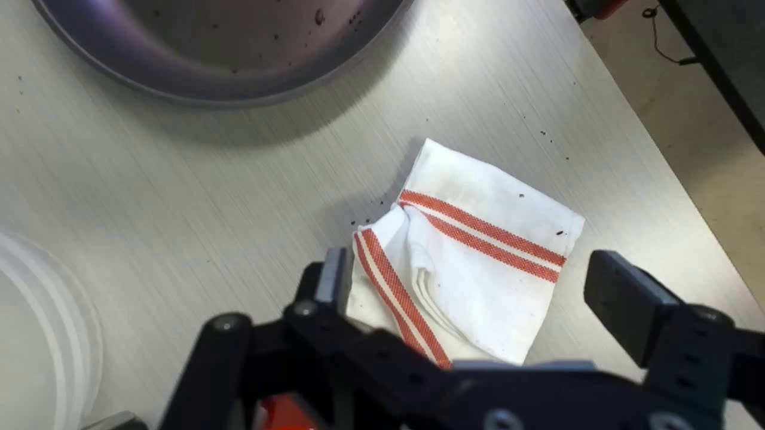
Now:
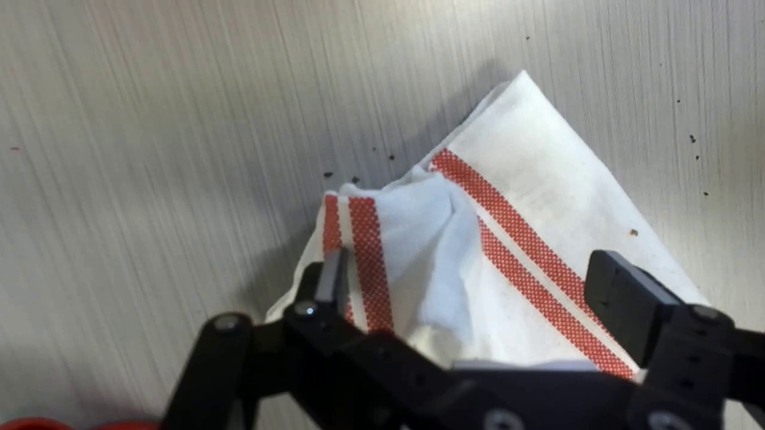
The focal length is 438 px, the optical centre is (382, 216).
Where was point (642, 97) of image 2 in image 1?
[503, 123]
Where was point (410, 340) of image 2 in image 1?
[406, 281]
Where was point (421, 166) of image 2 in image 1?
[395, 202]
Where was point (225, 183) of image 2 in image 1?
[304, 245]
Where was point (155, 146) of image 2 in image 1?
[267, 239]
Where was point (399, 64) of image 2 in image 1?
[368, 156]
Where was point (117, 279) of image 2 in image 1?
[268, 312]
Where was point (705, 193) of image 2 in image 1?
[567, 158]
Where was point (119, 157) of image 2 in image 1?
[252, 250]
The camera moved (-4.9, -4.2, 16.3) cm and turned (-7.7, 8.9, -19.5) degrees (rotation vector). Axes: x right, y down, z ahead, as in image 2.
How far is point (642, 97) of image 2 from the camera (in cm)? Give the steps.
Match in image 1: (503, 123)
Lens distortion: small
Corrected for the turn = (503, 123) rotated by (7.7, -8.9, 19.5) degrees = (470, 100)
Parallax in x = 470 - 642 = -172 px
Pixels from centre = 470 - 382 = 88 px
Depth = (focal length * move right - pixels from centre * move ahead) / parallax = (438 * (-4.9) - 88 * 16.3) / (-172) = (-2146.2 - 1434.4) / (-172) = -3580.6 / (-172) = 20.8 cm
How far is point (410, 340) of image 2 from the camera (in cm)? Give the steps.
Match in image 1: (406, 281)
Lens distortion: small
Corrected for the turn = (406, 281) rotated by (7.7, -8.9, 19.5) degrees = (326, 216)
Parallax in y = 216 - 340 = -124 px
Pixels from centre = 216 - 216 = 0 px
Depth = (focal length * move down - pixels from centre * move ahead) / parallax = (438 * (-4.2) - 0 * 16.3) / (-124) = (-1839.6 - 0) / (-124) = -1839.6 / (-124) = 14.8 cm
